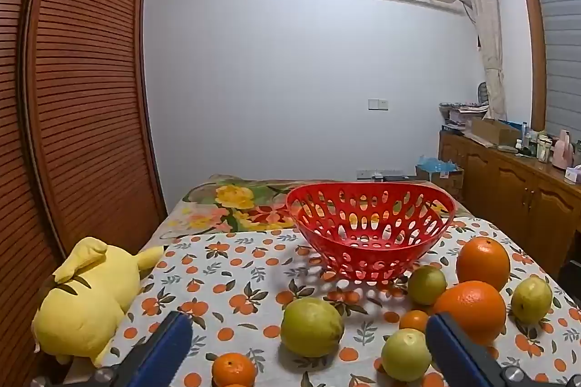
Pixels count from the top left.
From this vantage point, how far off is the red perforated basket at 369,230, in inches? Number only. 19.6
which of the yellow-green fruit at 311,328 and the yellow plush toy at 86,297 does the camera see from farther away yellow plush toy
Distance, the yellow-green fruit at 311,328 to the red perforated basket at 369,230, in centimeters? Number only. 28.1
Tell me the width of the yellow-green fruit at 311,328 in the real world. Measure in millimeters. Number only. 61
